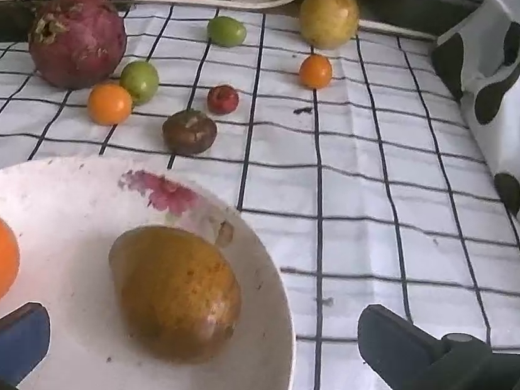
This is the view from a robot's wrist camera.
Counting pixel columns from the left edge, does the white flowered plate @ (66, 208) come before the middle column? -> yes
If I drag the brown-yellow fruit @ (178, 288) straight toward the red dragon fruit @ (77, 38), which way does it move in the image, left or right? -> left
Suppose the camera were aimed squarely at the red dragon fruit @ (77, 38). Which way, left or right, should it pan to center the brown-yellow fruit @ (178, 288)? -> right
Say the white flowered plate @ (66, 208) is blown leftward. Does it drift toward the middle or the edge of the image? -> the edge
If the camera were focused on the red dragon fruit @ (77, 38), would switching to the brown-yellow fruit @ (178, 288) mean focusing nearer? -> yes
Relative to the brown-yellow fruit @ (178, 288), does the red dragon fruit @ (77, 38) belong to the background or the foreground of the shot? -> the background
